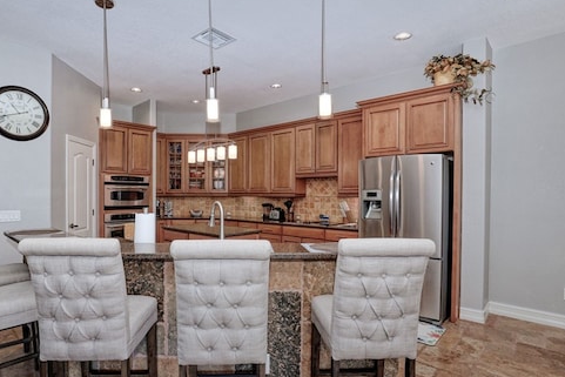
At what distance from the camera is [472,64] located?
141 inches

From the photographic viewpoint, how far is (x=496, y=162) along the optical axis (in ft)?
12.7

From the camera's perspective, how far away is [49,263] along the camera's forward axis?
4.44ft

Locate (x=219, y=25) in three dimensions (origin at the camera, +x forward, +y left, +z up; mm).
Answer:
(3173, 592, 1481)

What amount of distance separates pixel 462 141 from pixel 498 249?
1.24 metres

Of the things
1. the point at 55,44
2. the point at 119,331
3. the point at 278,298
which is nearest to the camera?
the point at 119,331

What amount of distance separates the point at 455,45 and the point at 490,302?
9.04 feet

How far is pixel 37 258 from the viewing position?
1348 millimetres

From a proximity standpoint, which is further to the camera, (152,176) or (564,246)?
(152,176)

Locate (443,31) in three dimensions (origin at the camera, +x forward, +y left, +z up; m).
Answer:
(3.48, -1.50, 1.48)

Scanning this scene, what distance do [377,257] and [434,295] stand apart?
2466 mm

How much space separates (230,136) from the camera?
6.19m

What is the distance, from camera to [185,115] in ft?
21.2

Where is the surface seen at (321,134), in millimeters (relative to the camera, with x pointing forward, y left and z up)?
(5087, -534, 771)

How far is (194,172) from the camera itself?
20.3 ft

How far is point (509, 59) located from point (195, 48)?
10.7 feet

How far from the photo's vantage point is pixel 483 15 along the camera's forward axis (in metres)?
3.22

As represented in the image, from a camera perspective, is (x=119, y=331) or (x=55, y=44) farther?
(x=55, y=44)

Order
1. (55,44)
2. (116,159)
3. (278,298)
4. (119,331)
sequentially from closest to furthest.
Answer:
(119,331) < (278,298) < (55,44) < (116,159)

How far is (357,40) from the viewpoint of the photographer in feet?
11.8

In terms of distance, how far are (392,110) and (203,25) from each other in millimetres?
2219

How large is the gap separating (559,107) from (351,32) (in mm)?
2141

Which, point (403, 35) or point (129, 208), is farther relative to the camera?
point (129, 208)
